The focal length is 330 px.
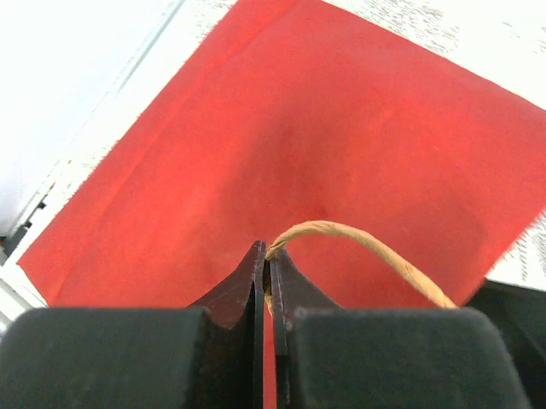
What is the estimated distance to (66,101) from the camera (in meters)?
0.42

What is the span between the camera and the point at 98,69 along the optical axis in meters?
0.43

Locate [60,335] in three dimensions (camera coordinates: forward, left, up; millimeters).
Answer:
(35, 22, -14)

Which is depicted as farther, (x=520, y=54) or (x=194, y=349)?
(x=520, y=54)

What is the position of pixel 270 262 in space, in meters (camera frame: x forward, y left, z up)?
(0.127, 0.000, -0.021)

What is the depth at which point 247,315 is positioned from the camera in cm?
7.5

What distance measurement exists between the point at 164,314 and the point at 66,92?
0.47 m

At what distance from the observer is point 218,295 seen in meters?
0.09

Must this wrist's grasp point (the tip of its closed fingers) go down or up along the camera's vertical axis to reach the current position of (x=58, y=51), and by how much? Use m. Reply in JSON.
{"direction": "up", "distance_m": 0.190}

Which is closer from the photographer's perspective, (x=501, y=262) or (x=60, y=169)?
(x=501, y=262)

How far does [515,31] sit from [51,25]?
0.48 metres

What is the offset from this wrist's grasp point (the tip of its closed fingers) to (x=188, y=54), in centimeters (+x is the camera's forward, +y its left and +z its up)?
(25.5, 9.4, 20.2)

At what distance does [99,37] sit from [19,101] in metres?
0.12

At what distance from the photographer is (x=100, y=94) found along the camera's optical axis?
0.46 metres

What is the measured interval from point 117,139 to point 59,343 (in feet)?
1.36

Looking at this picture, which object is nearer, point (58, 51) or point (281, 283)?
point (281, 283)

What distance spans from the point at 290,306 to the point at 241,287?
19 mm

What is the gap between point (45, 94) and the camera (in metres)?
0.39

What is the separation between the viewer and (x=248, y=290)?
9.5 centimetres

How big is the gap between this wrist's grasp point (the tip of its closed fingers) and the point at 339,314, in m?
0.11

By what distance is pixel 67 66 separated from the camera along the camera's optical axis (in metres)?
0.39

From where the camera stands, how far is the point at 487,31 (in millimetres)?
356

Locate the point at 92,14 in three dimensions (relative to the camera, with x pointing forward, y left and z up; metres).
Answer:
(0.379, 0.200, 0.216)

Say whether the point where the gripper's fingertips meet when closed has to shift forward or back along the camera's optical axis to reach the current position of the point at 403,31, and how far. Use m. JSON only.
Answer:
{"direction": "forward", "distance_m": 0.221}

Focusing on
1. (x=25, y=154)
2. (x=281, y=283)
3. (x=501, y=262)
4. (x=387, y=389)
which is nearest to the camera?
(x=387, y=389)

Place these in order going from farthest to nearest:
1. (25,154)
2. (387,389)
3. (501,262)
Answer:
(25,154) > (501,262) > (387,389)

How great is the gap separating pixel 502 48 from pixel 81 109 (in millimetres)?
505
